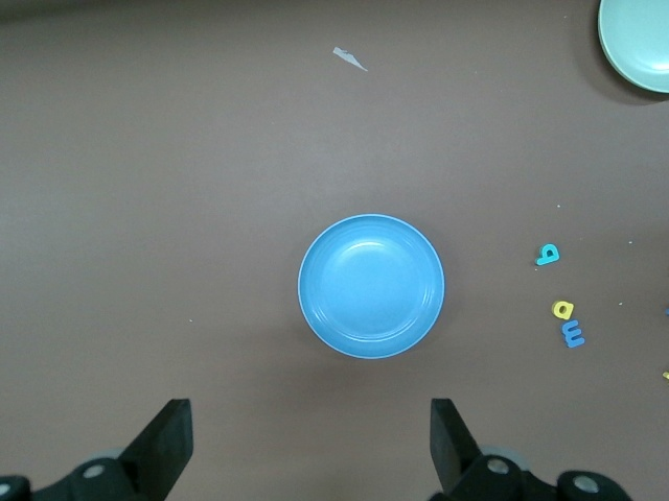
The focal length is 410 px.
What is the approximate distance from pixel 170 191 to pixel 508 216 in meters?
0.47

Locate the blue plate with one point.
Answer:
[370, 286]

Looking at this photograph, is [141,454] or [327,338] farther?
[327,338]

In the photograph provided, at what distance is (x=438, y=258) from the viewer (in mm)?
539

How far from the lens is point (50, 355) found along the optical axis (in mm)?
590

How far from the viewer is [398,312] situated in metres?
0.56

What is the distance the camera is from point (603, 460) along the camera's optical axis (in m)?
0.58

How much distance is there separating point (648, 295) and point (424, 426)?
36.5 cm

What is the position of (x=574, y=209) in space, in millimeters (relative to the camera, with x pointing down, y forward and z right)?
(-64, 557, 328)

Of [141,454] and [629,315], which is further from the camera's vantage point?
[629,315]

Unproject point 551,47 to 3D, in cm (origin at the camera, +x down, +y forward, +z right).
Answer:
(-28.1, 54.3, 28.9)

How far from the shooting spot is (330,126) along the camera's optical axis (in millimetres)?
557

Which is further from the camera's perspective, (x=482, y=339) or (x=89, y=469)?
(x=482, y=339)

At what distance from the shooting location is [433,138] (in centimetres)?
55.5

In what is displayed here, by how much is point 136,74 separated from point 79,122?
0.10 meters

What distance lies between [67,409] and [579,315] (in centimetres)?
75.7

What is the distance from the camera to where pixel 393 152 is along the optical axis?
21.95 inches

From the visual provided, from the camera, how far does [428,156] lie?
1.826 ft
